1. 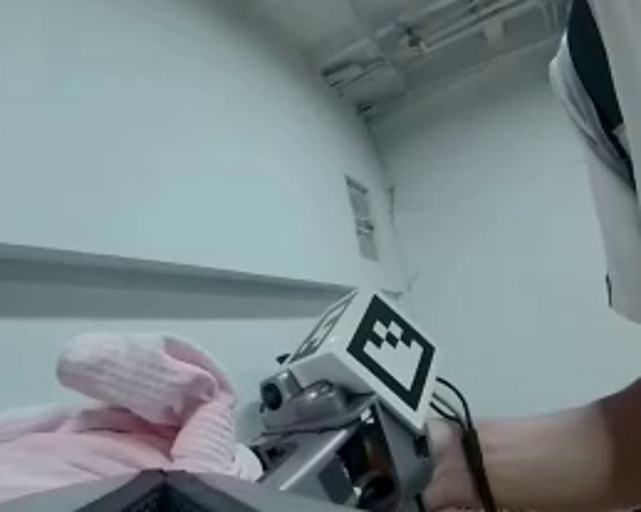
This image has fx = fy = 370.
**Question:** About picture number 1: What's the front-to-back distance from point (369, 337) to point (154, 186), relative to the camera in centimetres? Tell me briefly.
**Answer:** Something like 81 centimetres.

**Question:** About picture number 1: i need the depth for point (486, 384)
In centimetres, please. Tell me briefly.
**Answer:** About 251 centimetres.

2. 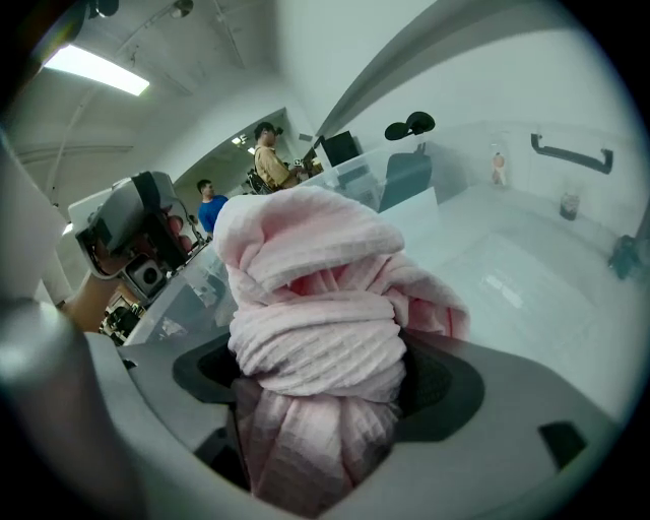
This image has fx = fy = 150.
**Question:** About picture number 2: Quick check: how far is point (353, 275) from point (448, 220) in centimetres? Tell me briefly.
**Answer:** 39 centimetres or so.

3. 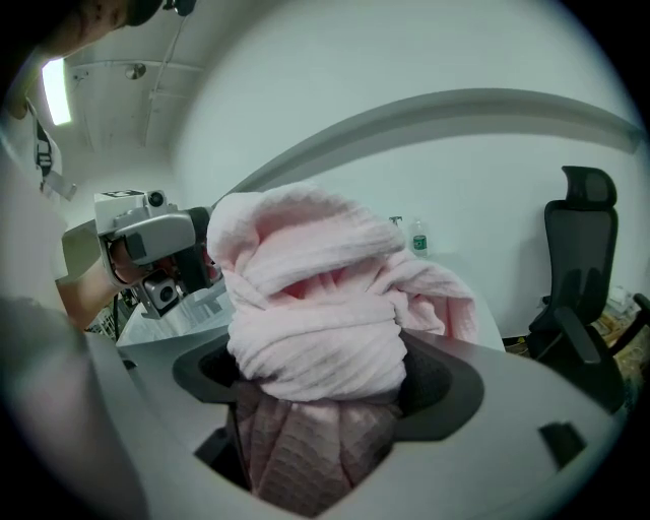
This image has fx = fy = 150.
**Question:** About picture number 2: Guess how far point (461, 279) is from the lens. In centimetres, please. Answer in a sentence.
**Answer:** It's roughly 27 centimetres from the lens.

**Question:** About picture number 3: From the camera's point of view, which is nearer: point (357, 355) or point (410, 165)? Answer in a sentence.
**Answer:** Point (357, 355) is nearer the lens.

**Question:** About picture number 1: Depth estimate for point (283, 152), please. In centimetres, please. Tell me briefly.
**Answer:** About 175 centimetres from the camera.

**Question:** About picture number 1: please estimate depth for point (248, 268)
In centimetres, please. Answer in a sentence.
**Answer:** It's 132 centimetres away.

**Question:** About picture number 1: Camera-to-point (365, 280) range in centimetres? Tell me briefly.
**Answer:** About 221 centimetres.

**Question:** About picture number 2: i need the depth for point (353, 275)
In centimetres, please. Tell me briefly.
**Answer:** Close to 8 centimetres.

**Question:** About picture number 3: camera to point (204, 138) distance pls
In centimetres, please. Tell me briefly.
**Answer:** Around 105 centimetres.

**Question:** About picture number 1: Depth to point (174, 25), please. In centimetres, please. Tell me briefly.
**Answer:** Roughly 131 centimetres.

